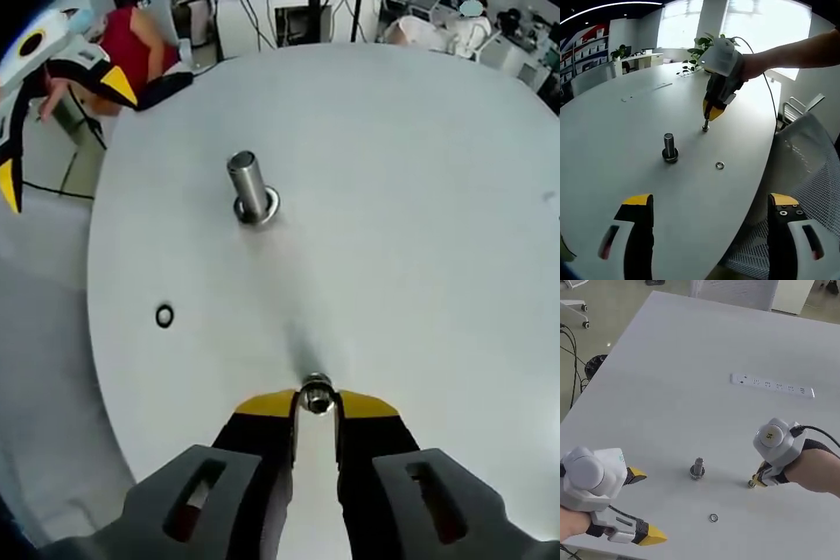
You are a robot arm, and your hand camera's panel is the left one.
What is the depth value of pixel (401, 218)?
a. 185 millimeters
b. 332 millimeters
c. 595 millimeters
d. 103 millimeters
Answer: a.
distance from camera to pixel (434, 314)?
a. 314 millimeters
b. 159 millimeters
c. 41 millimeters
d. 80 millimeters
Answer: b.
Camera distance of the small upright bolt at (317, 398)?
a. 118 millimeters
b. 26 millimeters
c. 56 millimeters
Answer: a.
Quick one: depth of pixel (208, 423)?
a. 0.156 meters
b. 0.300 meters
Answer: a.
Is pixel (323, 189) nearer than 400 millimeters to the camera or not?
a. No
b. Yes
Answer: b.
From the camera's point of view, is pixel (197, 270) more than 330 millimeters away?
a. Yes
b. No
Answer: b.
